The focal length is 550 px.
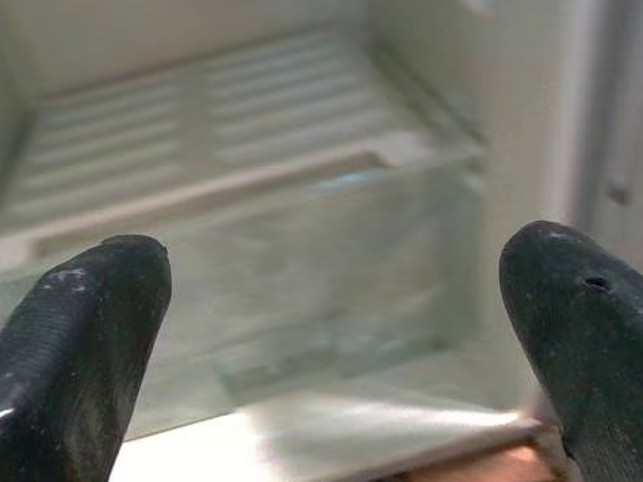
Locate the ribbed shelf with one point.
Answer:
[218, 137]

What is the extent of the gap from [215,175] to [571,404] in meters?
0.307

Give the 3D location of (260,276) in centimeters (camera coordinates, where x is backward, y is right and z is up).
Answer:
(-41.5, -4.6, -2.7)

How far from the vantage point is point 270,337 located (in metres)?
0.457

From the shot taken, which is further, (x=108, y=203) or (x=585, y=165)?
(x=108, y=203)

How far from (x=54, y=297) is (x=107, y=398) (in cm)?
1.5

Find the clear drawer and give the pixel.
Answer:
(313, 272)

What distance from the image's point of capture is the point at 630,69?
9.04 inches

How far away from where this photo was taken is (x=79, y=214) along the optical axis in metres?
0.357

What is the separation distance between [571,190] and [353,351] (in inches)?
10.18

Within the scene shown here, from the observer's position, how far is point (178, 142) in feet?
1.333

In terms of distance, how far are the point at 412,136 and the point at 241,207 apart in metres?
0.124

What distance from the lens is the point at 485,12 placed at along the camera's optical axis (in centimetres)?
30.0

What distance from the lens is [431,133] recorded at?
378 millimetres

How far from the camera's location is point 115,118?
0.464m

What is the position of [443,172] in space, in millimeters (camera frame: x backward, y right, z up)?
(-389, 86, 49)

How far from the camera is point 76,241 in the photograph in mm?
353

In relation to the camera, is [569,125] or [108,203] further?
[108,203]

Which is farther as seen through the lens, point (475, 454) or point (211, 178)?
point (475, 454)
